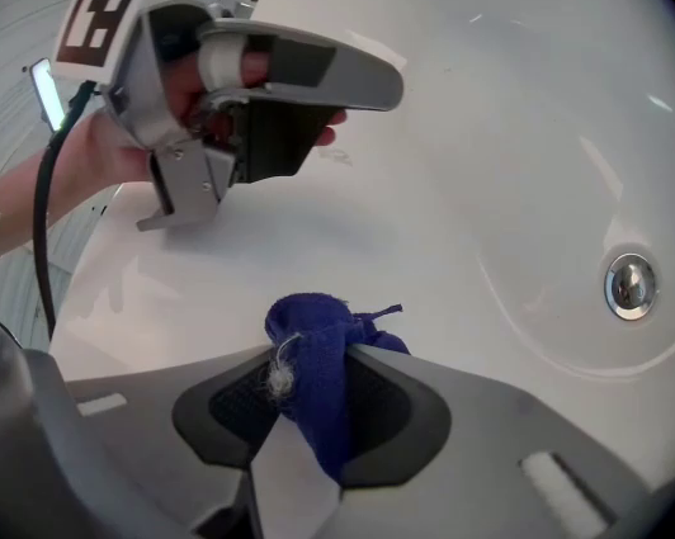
closer one (the spot at pixel (387, 422), the dark blue cloth at (315, 325)): The spot at pixel (387, 422)
farther of the spot at pixel (300, 84) and the spot at pixel (451, 114): The spot at pixel (451, 114)
closer one (the spot at pixel (231, 395), the spot at pixel (269, 141)): The spot at pixel (231, 395)
the spot at pixel (301, 324) depth (from camera): 98 mm
camera range to the spot at pixel (372, 90): 71 mm
distance between the spot at pixel (300, 84) and the dark blue cloth at (315, 325): 115 mm
